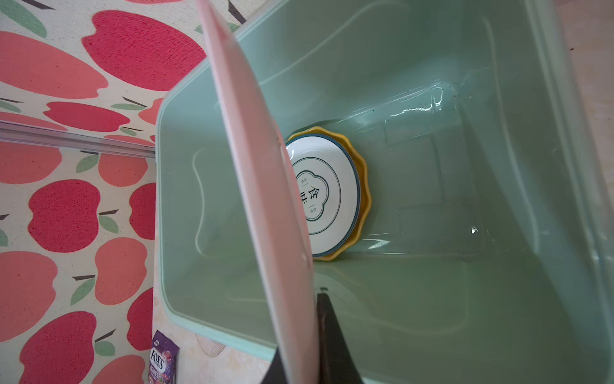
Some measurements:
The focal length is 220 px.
The yellow scalloped plate at (x=363, y=186) to the point at (x=297, y=296), how far? Use centimeters. Just the number. 24.1
Which sits further from the lens, the yellow scalloped plate at (x=363, y=186) or the point at (x=70, y=74)? point at (x=70, y=74)
How far away does the emblem plate at (x=327, y=196) sit from the point where this was shot? Use centimeters. Just the number. 33.0
depth from camera for the point at (x=297, y=296)
Use centimeters. Just the number. 6.3
What's the distance from my viewpoint to the point at (x=121, y=119)? Use centimeters. Just the number. 52.6
What distance separates the point at (x=431, y=149) from the camera? Use centimeters. Just the number. 27.2
Please tell me the depth of the point at (x=423, y=168) as seen from the camera. Use centimeters. Just the number. 27.6
